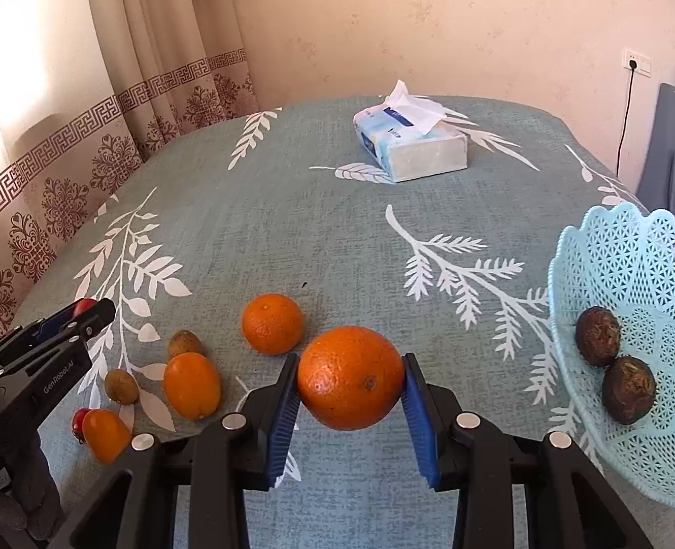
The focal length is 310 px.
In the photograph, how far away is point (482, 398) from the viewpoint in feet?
0.50

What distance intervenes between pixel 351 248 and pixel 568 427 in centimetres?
20.6

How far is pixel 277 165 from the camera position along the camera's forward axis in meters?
0.38

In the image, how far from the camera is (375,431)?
152 mm

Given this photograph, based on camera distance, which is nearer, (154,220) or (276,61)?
(154,220)

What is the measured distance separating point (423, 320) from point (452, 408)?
118 mm

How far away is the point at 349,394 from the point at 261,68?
1.19 m

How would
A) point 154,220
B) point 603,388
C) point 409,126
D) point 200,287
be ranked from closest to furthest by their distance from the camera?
point 603,388 < point 200,287 < point 409,126 < point 154,220

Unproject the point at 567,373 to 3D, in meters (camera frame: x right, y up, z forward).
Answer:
(0.103, -0.043, 0.107)

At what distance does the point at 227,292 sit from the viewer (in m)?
0.24

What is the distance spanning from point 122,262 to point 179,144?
30.6 centimetres

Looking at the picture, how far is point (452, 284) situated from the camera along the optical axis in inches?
8.31

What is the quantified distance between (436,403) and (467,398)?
0.297ft

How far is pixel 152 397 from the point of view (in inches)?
7.28

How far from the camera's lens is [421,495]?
0.403 feet

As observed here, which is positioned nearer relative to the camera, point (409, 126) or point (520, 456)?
point (520, 456)

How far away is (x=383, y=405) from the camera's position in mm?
100

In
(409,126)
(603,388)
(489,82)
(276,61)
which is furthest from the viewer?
(276,61)

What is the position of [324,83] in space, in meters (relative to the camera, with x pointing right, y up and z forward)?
(-0.053, 0.680, 0.963)

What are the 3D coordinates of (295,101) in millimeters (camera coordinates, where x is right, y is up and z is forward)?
(-158, 638, 1023)

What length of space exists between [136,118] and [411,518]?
75.7cm

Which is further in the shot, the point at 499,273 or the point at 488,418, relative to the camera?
the point at 499,273

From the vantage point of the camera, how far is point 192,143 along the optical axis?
19.31 inches
